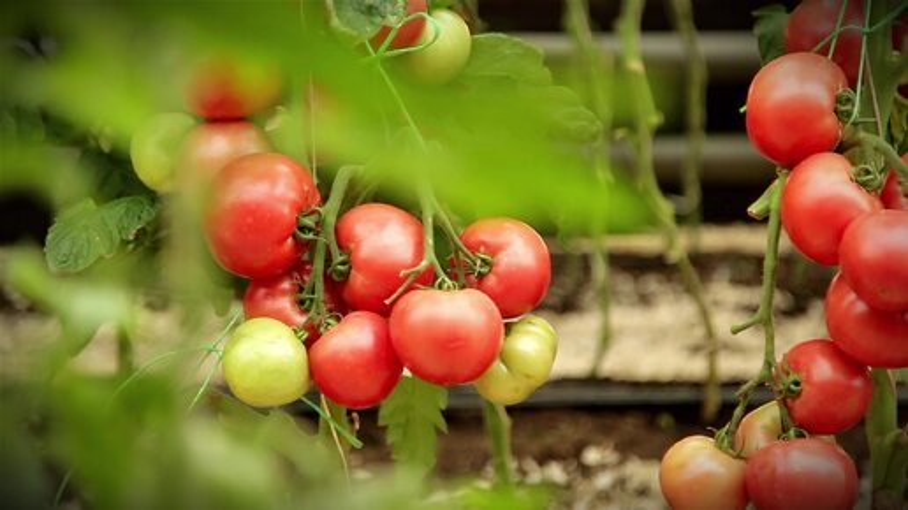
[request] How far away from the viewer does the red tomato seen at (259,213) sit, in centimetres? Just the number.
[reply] 125.2
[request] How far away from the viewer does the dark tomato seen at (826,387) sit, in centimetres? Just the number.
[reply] 135.5
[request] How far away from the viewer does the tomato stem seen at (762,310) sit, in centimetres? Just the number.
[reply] 141.1
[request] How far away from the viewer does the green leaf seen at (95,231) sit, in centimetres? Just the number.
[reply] 133.3
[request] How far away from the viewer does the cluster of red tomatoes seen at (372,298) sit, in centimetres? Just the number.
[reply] 128.9
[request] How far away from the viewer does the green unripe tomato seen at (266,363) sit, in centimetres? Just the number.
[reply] 125.8
